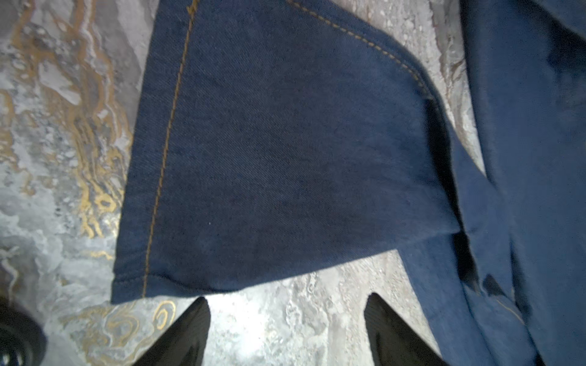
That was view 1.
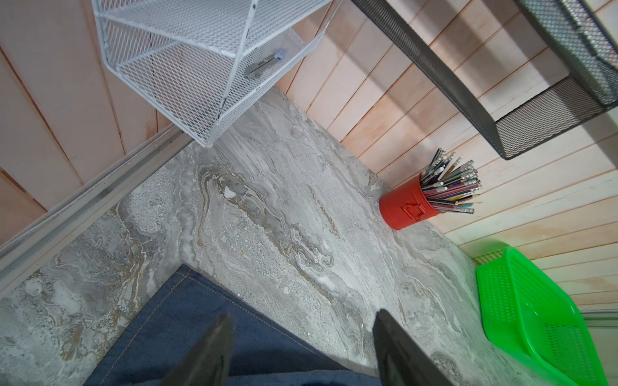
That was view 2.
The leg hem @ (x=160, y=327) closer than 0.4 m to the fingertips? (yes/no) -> yes
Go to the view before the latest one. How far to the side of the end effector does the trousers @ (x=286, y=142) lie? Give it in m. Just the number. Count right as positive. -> 0.001
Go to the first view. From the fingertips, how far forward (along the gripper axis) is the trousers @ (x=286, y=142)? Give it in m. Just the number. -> 0.052
